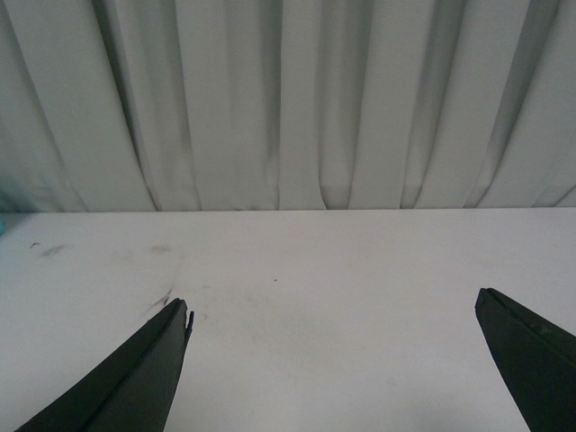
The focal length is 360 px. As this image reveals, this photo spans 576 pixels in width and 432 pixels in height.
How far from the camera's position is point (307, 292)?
490 mm

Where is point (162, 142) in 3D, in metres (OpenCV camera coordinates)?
(-0.197, -0.122, 0.559)

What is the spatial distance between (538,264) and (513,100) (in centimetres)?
25.6

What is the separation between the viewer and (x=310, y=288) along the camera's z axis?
49.5 centimetres

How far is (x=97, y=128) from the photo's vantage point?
1.765ft

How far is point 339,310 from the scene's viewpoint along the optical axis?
0.459 metres

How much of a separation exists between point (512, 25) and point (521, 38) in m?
0.049

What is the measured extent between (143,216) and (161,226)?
2.03 inches

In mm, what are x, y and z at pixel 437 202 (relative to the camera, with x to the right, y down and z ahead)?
(260, -30, 621)

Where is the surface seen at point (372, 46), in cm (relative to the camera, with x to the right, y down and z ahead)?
(11.2, -23.3, 47.7)

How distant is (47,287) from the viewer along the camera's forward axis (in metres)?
0.501

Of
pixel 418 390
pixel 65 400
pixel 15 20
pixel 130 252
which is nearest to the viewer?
pixel 65 400

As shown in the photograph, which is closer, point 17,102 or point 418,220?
point 17,102

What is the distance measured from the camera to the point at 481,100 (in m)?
0.516

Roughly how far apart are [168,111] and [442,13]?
42.2 centimetres

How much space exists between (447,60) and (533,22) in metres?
0.113

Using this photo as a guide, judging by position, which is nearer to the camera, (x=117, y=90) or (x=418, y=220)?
(x=117, y=90)

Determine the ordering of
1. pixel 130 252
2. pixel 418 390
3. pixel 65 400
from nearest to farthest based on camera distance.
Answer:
1. pixel 65 400
2. pixel 418 390
3. pixel 130 252

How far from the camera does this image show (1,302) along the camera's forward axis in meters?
0.477

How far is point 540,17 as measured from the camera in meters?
0.486

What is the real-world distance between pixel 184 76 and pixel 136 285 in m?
0.303

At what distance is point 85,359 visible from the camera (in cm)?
39.8

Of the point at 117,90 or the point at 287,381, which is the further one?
the point at 117,90
